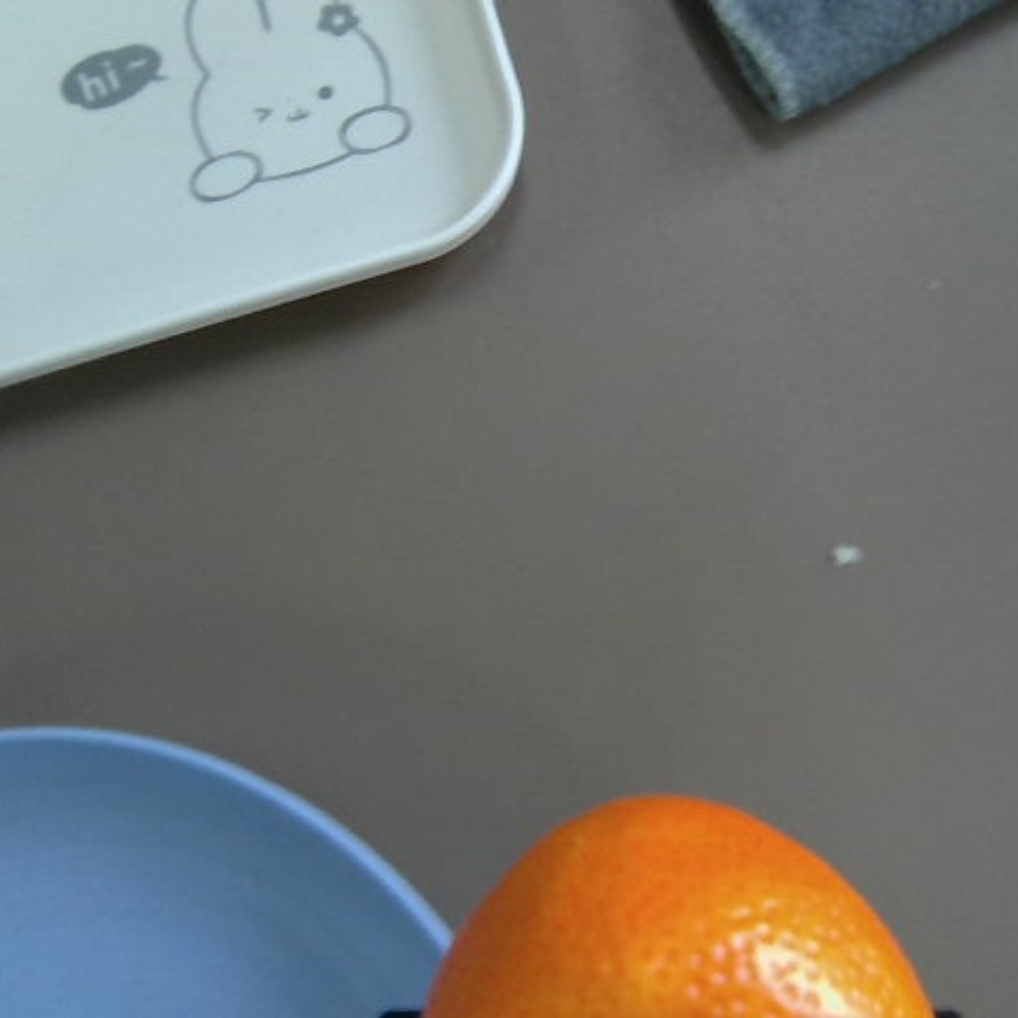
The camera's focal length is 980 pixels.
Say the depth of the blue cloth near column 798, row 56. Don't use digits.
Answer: Two hundred thirty-five millimetres
